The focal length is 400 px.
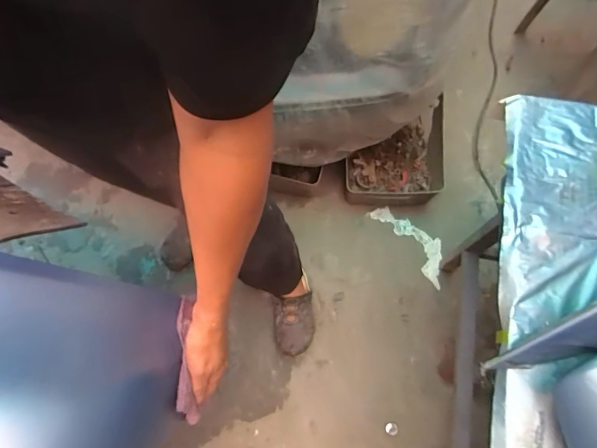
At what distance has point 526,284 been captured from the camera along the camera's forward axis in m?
0.561

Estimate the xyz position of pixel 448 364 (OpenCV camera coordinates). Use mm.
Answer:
(404, 378, 1061)

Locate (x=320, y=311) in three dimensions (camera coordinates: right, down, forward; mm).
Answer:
(65, 254, 1155)

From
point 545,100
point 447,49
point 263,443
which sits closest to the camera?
point 545,100

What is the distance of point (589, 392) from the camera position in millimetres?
478

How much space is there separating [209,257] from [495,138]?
113.3 cm

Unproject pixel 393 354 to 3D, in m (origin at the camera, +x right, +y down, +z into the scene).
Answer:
(0.264, 0.365, 1.099)

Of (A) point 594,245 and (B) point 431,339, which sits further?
(B) point 431,339

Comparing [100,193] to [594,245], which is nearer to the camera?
[594,245]

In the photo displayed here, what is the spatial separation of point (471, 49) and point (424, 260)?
79.9 centimetres

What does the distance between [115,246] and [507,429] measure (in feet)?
3.654

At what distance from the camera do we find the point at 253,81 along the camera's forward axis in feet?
0.962

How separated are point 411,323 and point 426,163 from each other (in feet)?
1.584

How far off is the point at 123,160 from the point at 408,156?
94.1 centimetres

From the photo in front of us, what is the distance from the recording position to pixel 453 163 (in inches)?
52.18

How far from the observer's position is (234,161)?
0.347 m

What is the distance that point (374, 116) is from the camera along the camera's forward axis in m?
0.940

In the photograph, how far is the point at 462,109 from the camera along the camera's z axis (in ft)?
4.450

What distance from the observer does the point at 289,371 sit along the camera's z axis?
1098 mm

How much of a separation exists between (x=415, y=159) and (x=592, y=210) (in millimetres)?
705

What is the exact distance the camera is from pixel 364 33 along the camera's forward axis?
805 mm

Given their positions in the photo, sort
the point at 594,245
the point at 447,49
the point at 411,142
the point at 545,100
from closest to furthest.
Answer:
the point at 594,245, the point at 545,100, the point at 447,49, the point at 411,142

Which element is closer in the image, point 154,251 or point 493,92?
point 154,251
